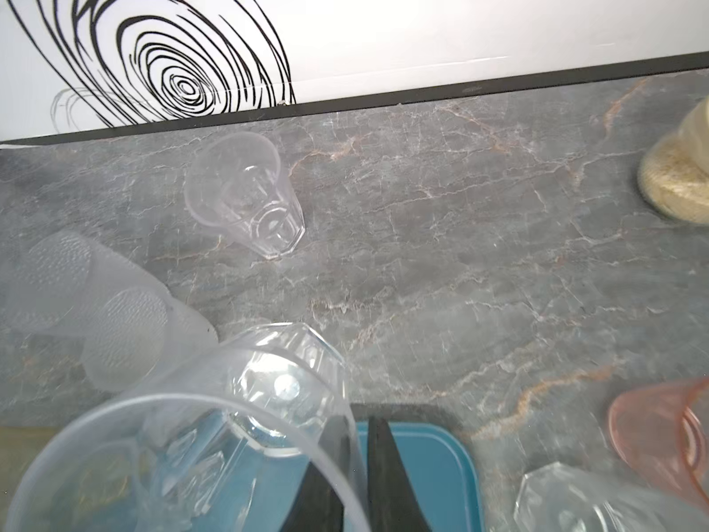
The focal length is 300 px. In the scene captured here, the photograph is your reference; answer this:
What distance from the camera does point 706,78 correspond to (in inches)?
11.38

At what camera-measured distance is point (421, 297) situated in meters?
0.272

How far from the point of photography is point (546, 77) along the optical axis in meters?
0.335

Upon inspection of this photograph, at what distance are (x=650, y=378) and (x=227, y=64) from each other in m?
0.513

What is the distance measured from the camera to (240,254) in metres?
0.320

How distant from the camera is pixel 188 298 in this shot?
31.4cm

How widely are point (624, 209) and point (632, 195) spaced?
16 millimetres

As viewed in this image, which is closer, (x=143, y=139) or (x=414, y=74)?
(x=414, y=74)

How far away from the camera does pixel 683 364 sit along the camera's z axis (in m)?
0.223

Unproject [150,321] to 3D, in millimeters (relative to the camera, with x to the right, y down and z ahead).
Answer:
(-153, 39, 224)

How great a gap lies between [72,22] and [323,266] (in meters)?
0.394

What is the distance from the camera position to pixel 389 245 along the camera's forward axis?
29.3 cm

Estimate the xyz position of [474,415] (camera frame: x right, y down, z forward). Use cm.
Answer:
(9.4, 11.0, 23.5)

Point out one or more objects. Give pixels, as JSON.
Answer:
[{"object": "pink glass", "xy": [691, 433]}]

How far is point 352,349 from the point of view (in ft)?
0.880

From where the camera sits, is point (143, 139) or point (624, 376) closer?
point (624, 376)

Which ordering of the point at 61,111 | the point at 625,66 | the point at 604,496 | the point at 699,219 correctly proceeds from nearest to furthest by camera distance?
the point at 604,496
the point at 699,219
the point at 625,66
the point at 61,111

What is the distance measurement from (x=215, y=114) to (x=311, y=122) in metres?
0.167
